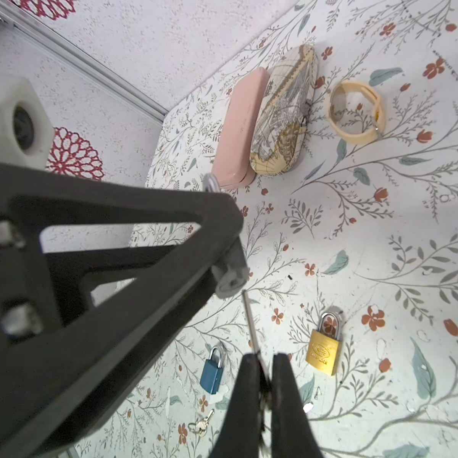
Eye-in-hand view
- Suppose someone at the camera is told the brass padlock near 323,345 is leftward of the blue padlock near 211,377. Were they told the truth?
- No.
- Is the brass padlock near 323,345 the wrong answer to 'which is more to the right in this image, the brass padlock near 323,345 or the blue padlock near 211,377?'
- No.
